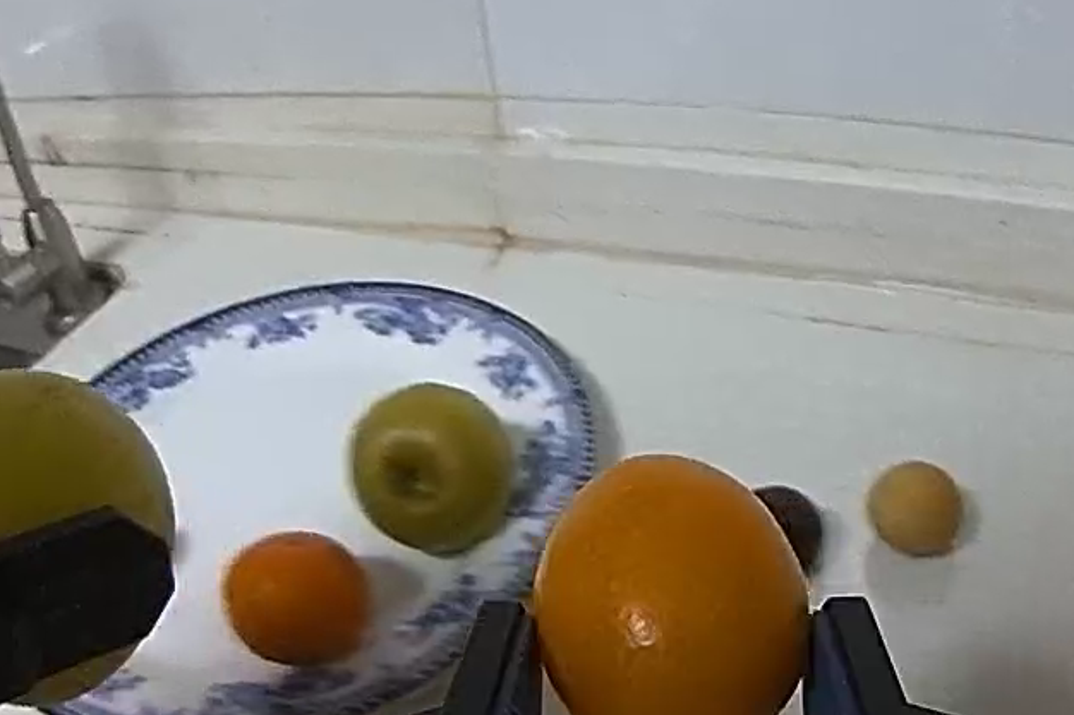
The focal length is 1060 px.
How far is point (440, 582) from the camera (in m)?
0.294
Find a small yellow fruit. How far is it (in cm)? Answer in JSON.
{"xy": [2, 453], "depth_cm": 12.8}
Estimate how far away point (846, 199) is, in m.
0.399
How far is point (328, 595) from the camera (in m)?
0.265
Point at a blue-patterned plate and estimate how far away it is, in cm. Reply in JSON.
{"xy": [249, 398], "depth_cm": 37.7}
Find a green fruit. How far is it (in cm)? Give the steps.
Pixel: (431, 453)
Edges: (432, 384), (432, 552)
Size in the image = 552 - 384 = 168 px
Actual size: about 4.8 cm
Depth = focal length * actual size / size in the image = 1060 * 4.8 / 168 = 30.3 cm
